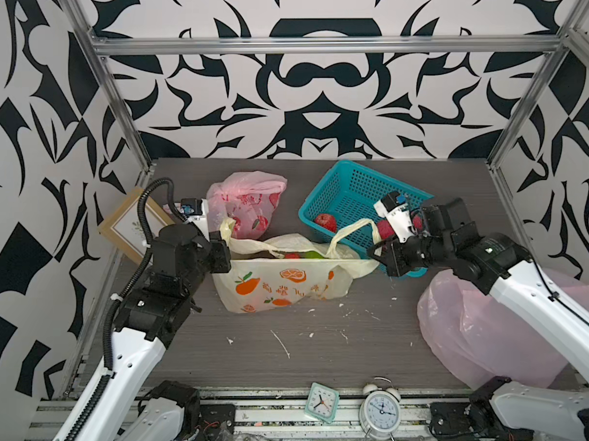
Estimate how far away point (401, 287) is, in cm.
95.0
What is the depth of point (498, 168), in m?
1.272
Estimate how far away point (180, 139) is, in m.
1.199
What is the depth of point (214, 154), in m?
1.249
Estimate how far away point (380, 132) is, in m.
1.196
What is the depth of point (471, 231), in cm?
58.0
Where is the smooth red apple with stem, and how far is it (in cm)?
(323, 220), 100.9 cm
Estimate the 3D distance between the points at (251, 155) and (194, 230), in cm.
70.8
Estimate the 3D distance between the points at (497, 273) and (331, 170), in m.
0.620
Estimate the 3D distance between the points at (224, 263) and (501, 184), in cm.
100.7
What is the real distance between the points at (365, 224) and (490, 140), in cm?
74.0
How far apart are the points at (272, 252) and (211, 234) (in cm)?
16.8
